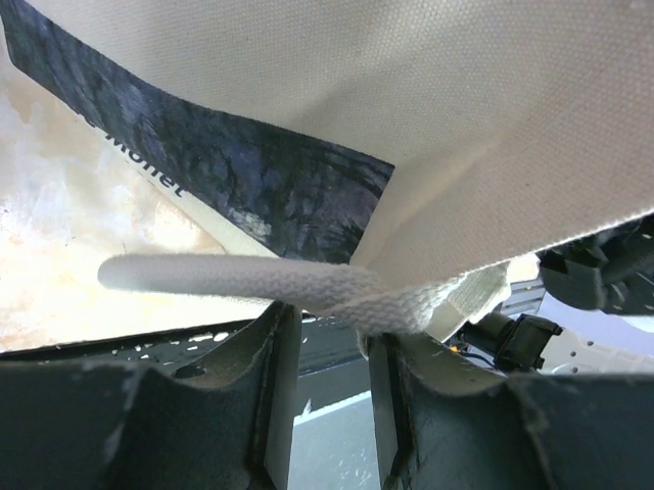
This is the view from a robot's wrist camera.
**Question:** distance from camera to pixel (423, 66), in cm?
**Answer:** Roughly 9.6 cm.

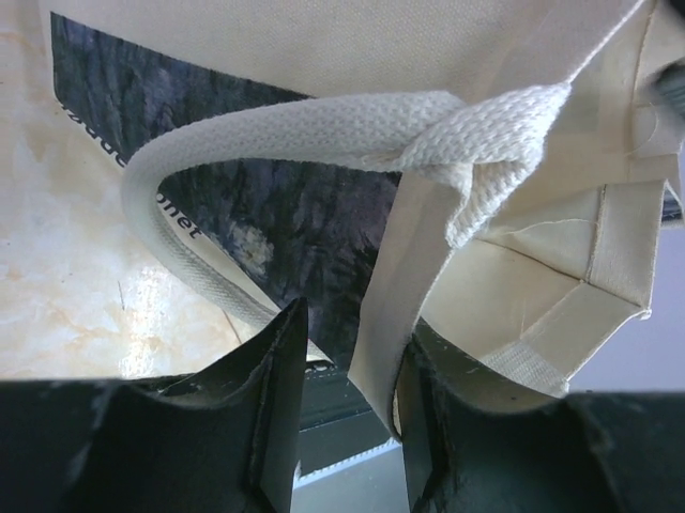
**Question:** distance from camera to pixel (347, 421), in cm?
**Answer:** Roughly 46.5 cm.

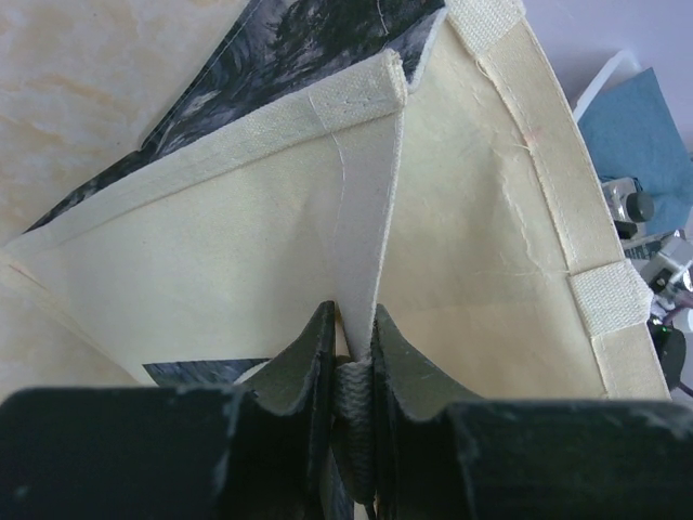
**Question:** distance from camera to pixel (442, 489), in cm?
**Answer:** Roughly 4.4 cm.

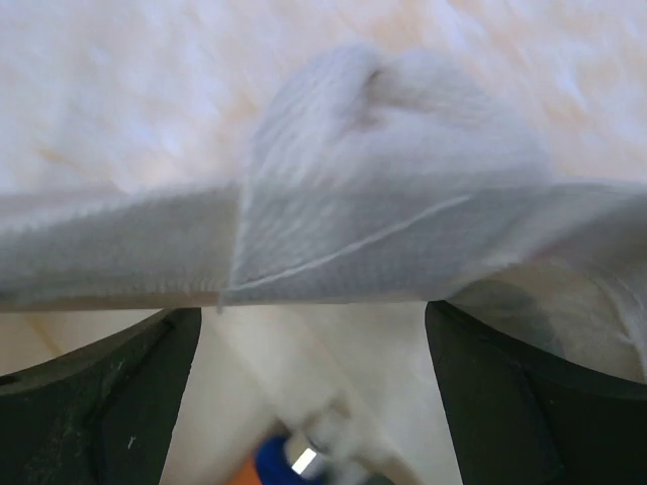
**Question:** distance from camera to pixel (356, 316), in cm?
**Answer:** Roughly 25.7 cm.

